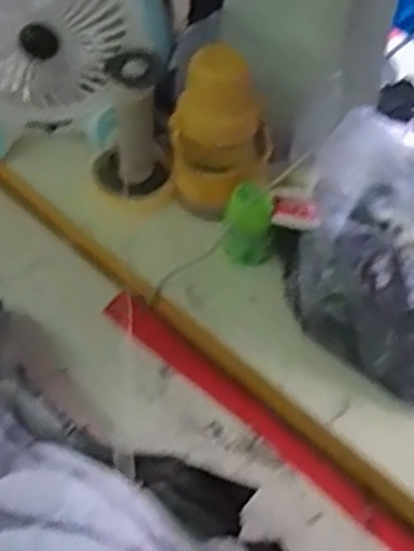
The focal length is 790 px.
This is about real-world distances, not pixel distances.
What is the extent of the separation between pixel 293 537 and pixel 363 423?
0.111 m

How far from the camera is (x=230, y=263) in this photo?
0.759 m

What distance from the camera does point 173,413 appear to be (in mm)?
702

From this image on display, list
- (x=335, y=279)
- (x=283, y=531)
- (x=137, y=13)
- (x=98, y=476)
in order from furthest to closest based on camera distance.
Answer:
1. (x=137, y=13)
2. (x=335, y=279)
3. (x=283, y=531)
4. (x=98, y=476)

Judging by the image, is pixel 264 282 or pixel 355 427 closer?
pixel 355 427

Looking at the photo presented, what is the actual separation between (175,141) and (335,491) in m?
0.352

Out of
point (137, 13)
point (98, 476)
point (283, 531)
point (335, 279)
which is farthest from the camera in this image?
point (137, 13)

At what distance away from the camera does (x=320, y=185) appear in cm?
78.7

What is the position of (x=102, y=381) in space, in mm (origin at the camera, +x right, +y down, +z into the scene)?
(-94, 95, 716)

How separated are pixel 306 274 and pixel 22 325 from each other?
0.260m

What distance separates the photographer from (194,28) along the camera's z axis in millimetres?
844

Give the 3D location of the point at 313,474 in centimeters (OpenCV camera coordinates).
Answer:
(8.9, 16.5, 66.8)

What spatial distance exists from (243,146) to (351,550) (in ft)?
1.263

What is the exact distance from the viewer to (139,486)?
1.870 ft

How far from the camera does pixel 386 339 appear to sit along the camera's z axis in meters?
0.678

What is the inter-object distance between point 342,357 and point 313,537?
153mm

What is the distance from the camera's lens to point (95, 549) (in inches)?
18.86

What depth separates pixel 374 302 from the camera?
2.253 ft

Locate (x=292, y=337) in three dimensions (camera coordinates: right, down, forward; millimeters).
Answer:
(77, 56, 721)

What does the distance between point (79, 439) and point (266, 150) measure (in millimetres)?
351

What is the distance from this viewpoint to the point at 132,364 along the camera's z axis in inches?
28.77

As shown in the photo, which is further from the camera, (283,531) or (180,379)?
(180,379)

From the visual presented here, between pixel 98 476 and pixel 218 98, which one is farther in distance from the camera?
pixel 218 98
